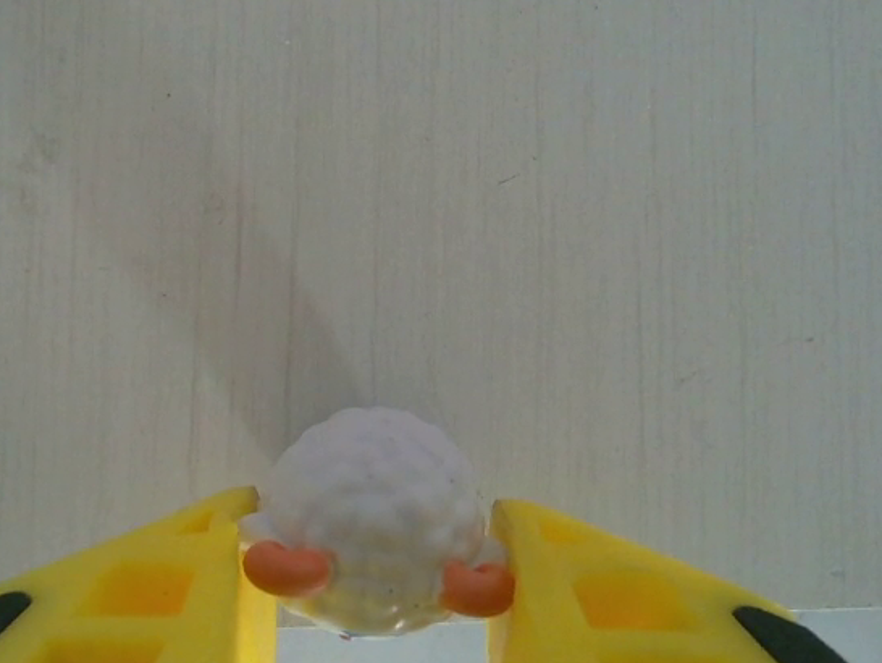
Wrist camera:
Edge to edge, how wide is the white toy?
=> around 3.1 centimetres
